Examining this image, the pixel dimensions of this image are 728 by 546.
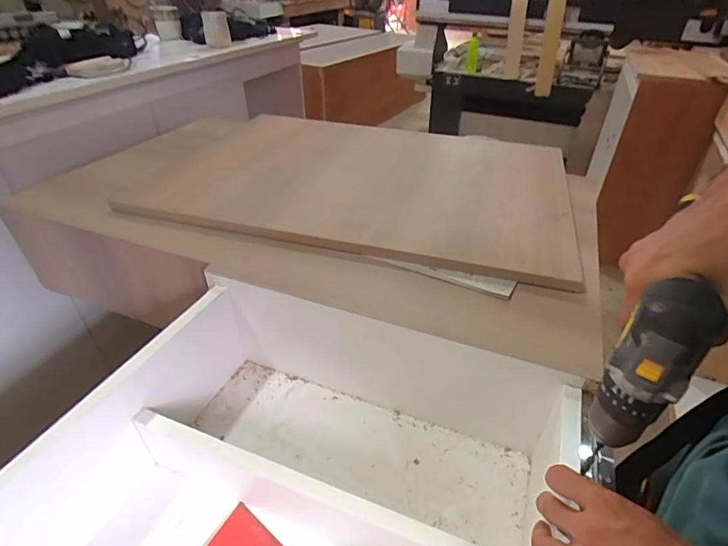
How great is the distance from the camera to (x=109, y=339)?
3.743 ft

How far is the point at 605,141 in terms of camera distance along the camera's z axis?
6.966 feet

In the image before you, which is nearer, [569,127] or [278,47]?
[278,47]

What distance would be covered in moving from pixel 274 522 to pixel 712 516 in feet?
1.498

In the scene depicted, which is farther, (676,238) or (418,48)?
(418,48)

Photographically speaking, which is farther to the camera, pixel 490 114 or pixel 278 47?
pixel 490 114

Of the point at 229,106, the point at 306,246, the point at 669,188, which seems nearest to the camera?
the point at 306,246

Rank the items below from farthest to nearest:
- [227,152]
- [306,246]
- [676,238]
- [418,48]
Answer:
[418,48], [227,152], [306,246], [676,238]

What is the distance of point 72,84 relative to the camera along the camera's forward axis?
0.936 m

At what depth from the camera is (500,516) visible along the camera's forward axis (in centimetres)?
51.5

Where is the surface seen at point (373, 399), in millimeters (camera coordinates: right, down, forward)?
(16, 199, 651)

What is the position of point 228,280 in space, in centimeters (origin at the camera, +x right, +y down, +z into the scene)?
(-20.0, 1.1, 63.5)

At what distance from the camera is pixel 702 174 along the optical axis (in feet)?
4.652

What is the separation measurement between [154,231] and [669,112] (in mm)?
1664

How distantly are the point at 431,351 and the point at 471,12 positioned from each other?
227.8 centimetres

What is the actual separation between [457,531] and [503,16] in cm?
250.1

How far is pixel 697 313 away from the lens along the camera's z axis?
0.867 ft

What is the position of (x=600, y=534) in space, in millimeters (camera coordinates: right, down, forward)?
(180, 198, 303)

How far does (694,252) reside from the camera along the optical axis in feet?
0.969

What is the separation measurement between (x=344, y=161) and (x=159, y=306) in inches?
18.36

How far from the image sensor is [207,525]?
0.519m

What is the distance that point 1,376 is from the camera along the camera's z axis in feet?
3.177

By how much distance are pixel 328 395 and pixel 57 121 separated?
824mm
